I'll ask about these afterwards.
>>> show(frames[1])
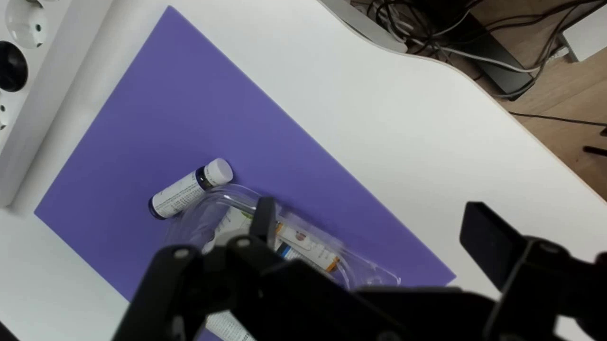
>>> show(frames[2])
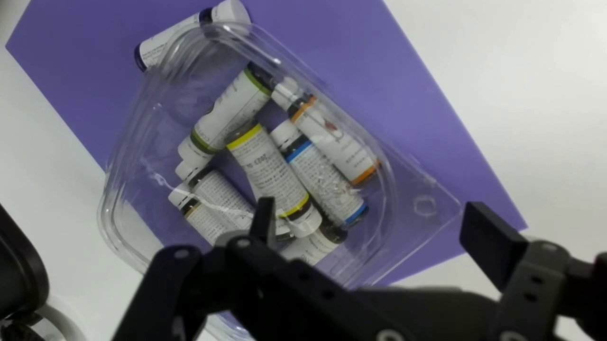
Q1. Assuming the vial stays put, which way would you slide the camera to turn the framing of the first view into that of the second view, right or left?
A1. Left.

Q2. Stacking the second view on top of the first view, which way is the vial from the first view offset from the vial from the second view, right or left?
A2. Left.

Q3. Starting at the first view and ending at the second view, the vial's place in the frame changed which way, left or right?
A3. Right.

